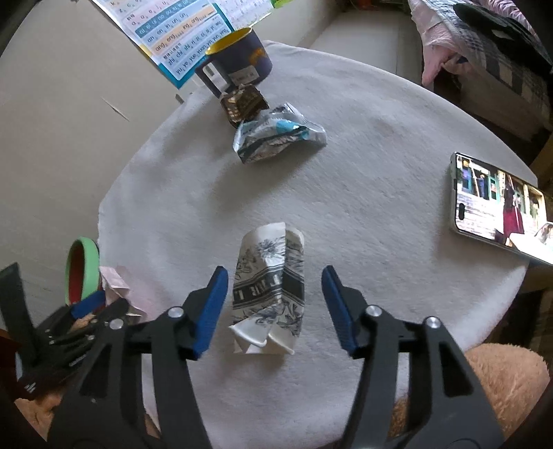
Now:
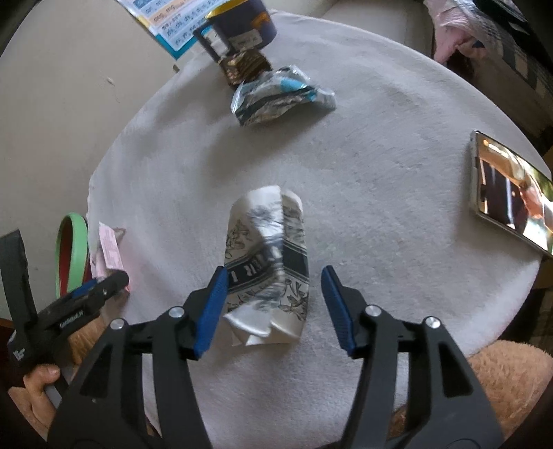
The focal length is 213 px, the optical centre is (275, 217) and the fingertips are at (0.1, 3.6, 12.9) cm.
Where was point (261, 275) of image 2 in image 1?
[263, 296]
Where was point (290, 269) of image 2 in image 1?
[289, 292]
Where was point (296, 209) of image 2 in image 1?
[298, 243]
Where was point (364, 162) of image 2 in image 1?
[352, 194]
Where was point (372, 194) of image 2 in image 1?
[359, 222]
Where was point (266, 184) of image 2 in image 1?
[270, 219]
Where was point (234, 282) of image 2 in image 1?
[240, 299]
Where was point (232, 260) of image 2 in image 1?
[240, 281]
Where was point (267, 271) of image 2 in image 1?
[268, 294]
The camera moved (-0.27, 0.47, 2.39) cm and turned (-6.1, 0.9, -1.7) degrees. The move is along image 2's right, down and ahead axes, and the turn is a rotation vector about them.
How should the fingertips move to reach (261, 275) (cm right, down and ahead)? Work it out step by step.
Same point in image 1: (263, 296)
Lens distortion: small
With the camera's turn undone = (263, 296) rotated by (6.1, -0.9, 1.7) degrees = (258, 271)
Shift in y = 271 - 275 = -4 px, too small to triangulate
Depth ≈ 11.2 cm
Right of the camera = (x - centre x) × depth / focal length = (261 - 275) × 11.2 / 213 = -0.7 cm
Down from the camera = (y - centre y) × depth / focal length = (275 - 217) × 11.2 / 213 = 3.0 cm
Offset = (right, down, depth) - fingertips = (-0.7, 3.0, 11.2) - (0.1, 3.6, 12.9) = (-0.8, -0.6, -1.7) cm
Would closing now pinch that exact spot? yes
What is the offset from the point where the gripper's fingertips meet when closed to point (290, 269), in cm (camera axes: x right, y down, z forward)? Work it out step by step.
Same point in image 1: (289, 292)
Lens distortion: small
With the camera's turn undone = (289, 292) rotated by (6.1, -0.9, 1.7) degrees = (283, 268)
Shift in x = 283 - 290 = -7 px, too small to triangulate
Depth ≈ 11.3 cm
Right of the camera = (x - centre x) × depth / focal length = (290 - 275) × 11.3 / 213 = 0.8 cm
Down from the camera = (y - centre y) × depth / focal length = (269 - 217) × 11.3 / 213 = 2.8 cm
Offset = (right, down, depth) - fingertips = (0.8, 2.8, 11.3) - (0.1, 3.6, 12.9) = (0.7, -0.8, -1.6) cm
Would closing now pinch that exact spot? maybe
